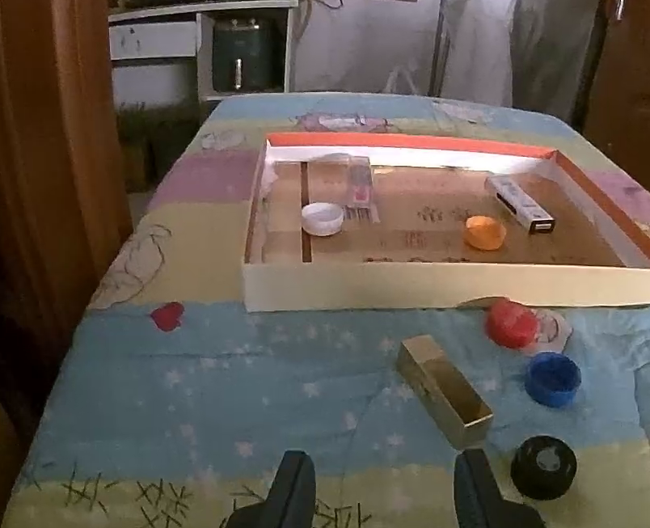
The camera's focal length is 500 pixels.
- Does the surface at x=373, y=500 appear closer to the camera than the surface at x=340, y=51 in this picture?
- yes
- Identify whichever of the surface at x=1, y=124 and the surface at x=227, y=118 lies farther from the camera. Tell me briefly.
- The surface at x=227, y=118 sits farther back.
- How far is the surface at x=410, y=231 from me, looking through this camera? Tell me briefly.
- The surface at x=410, y=231 sits about 14.6 inches away.
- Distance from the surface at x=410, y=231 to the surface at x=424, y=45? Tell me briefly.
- 78.8 inches
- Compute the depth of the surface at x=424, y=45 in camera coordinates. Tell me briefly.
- About 81.8 inches.
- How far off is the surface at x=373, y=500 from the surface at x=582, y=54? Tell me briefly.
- Estimated: 58.5 inches.
